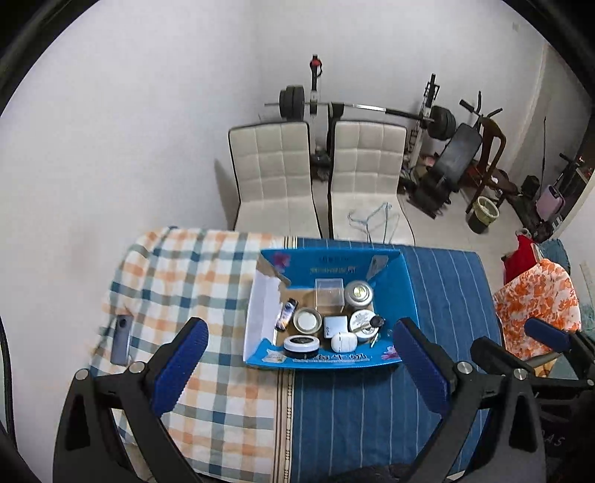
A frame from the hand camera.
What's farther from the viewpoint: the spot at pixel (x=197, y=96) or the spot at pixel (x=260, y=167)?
spot at pixel (x=260, y=167)
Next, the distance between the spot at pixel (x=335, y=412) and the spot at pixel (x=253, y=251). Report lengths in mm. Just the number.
470
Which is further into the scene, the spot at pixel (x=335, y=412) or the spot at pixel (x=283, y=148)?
spot at pixel (x=283, y=148)
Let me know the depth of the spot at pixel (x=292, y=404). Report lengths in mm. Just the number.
407
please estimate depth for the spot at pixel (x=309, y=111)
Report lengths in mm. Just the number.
1642
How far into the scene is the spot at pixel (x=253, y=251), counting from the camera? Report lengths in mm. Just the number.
637
